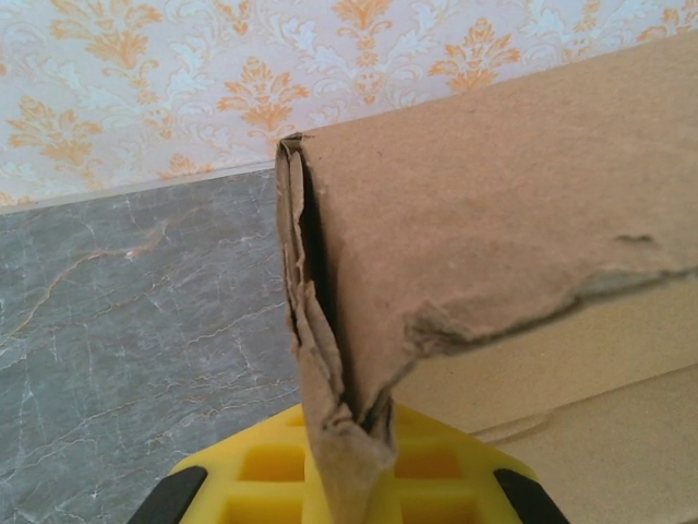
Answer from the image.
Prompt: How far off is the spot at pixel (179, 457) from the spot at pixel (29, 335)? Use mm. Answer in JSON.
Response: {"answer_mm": 122}

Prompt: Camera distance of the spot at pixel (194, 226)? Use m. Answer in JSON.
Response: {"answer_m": 0.277}

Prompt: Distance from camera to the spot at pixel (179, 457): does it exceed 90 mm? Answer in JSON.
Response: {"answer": true}

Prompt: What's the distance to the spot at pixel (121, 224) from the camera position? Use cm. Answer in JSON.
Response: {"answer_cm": 28.4}

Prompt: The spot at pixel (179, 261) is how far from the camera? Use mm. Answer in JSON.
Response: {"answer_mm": 263}

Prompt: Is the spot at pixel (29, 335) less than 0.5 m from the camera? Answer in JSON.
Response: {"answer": true}

